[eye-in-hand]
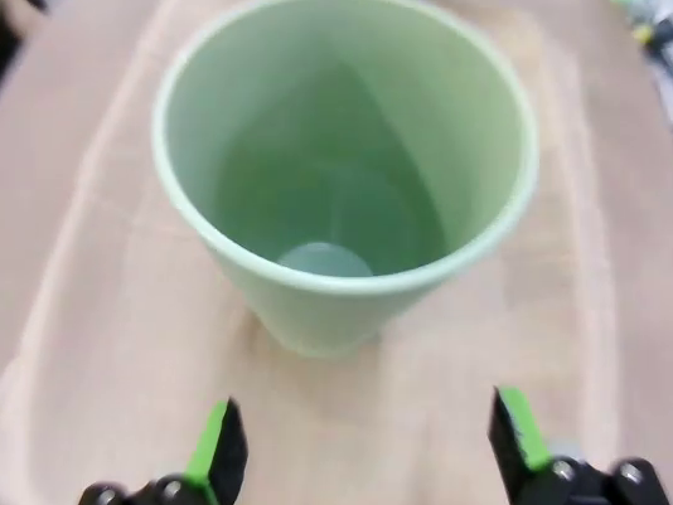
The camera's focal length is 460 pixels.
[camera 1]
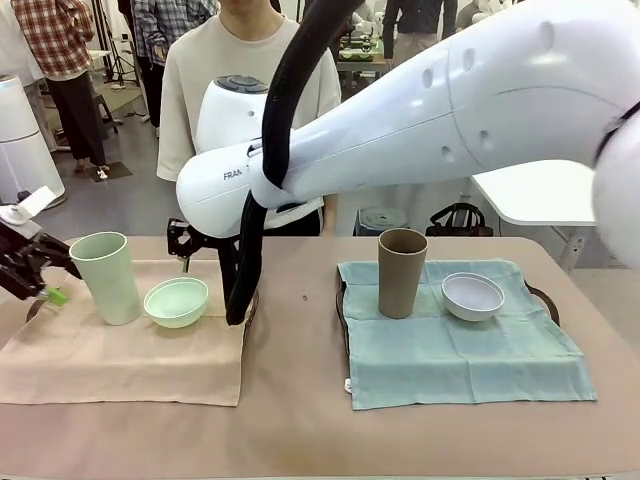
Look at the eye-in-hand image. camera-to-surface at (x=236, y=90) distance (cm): 12.2
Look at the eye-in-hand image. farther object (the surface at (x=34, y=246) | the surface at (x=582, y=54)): surface at (x=582, y=54)
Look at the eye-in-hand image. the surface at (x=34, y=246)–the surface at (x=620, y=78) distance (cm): 49.3
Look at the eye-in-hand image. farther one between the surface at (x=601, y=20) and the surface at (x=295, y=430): surface at (x=601, y=20)
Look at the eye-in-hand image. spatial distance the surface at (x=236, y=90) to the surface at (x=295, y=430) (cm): 16.6
